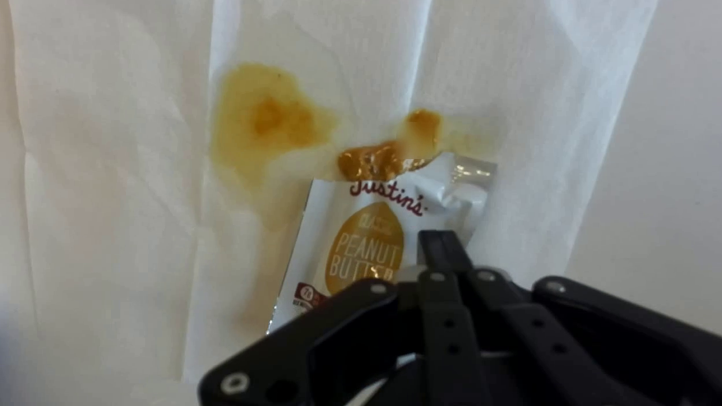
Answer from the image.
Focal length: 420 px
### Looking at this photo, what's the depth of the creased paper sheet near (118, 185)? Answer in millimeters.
193 mm

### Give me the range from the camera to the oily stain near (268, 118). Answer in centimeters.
17.9 cm

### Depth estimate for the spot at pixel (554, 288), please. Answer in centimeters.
11.9 cm

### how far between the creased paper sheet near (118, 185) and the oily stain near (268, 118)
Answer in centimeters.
7.7 cm

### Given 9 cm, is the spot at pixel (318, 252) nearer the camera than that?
No

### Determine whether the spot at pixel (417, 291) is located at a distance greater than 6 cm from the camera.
Yes

